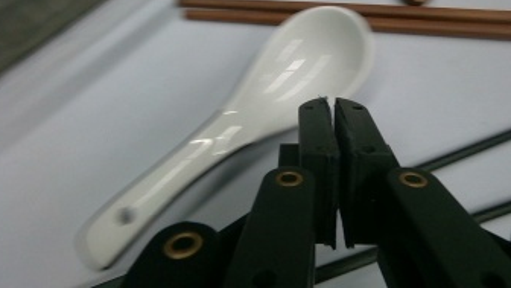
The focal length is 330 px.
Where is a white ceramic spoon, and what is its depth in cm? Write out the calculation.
Location: (298, 66)
Opposite edges: (99, 212), (365, 25)
Size in pixels = √((365 − 99)² + (212 − 25)²) = 325 px
Actual size ≈ 12.6 cm
Depth = focal length × actual size ÷ size in pixels = 330 × 12.6 ÷ 325 = 12.8 cm
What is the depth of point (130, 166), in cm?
13.4
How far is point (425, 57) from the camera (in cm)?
16.2
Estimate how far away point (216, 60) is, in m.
0.15
